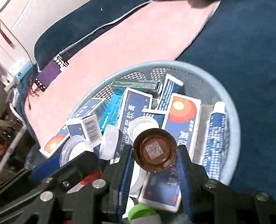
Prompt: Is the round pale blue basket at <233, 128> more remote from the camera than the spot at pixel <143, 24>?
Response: no

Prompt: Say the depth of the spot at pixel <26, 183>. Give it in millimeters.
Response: I'd estimate 141mm.

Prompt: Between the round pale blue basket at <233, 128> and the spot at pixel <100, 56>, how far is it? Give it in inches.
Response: They're about 20.0in apart.

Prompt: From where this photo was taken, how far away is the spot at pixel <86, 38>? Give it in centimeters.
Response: 67.5cm from the camera.

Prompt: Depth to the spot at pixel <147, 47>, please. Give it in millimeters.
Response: Maybe 472mm.

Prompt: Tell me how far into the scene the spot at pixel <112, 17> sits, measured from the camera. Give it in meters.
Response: That's 0.724m.

